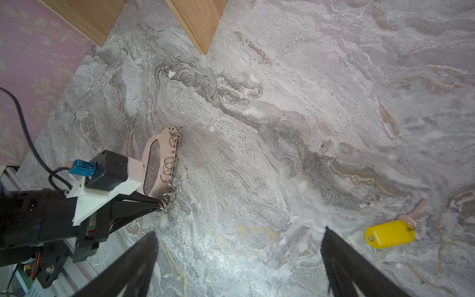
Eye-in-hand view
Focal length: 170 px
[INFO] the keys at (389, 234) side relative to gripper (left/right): right
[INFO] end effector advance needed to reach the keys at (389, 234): 64 millimetres
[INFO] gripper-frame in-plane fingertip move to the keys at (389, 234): right by 174 millimetres; down by 84 millimetres
